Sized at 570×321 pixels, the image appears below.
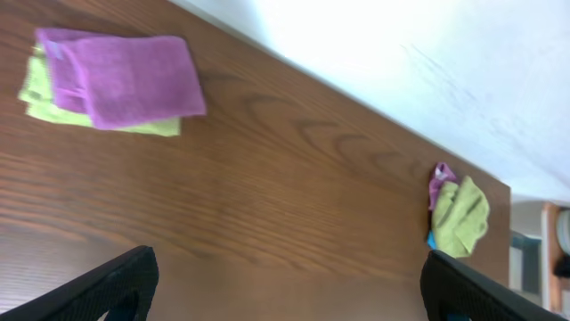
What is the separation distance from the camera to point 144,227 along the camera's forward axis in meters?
0.39

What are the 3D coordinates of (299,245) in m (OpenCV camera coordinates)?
(0.022, 0.150, 0.512)

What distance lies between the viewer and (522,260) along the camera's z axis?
42.21 inches

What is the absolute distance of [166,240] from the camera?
40.0 centimetres

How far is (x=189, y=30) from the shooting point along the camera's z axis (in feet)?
1.47

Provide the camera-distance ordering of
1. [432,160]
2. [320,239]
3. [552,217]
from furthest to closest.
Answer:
[552,217], [432,160], [320,239]

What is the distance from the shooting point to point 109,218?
14.49 inches

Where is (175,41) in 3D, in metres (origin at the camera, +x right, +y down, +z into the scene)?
(-0.145, -0.156, 0.375)

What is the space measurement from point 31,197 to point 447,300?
0.42 meters

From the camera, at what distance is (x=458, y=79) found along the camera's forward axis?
21.50 inches

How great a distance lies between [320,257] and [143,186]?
0.33 m

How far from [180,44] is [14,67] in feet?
0.62

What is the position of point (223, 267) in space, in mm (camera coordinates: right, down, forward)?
(-96, 162, 438)

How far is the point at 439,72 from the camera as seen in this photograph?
53.7cm

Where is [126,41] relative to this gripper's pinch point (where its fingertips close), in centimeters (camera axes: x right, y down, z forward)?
(-18.3, -17.1, 23.4)

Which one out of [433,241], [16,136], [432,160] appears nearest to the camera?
[16,136]

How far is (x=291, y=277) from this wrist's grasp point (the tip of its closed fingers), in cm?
43.5

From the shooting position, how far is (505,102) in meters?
0.59

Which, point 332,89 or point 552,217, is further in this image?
point 552,217

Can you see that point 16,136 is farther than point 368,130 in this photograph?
No

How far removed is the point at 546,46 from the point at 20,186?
0.74 m

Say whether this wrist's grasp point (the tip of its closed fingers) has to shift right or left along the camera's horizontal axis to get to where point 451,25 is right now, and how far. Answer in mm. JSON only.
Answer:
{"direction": "right", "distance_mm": 249}

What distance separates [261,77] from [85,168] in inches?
11.80

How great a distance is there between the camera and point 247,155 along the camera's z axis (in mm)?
478

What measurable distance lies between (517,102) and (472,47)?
0.21 meters

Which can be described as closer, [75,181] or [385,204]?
[75,181]

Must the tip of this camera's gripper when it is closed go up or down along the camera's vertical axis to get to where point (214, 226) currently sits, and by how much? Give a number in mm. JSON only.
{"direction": "down", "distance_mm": 65}
